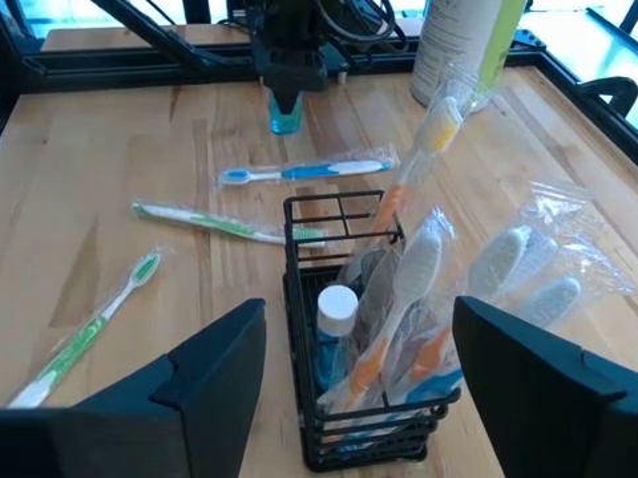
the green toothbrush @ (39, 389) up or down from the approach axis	down
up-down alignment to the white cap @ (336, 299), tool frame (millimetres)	62 down
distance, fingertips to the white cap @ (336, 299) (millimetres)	136
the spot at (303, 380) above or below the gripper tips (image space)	below
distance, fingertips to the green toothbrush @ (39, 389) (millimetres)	290
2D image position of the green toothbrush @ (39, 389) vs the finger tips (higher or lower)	lower
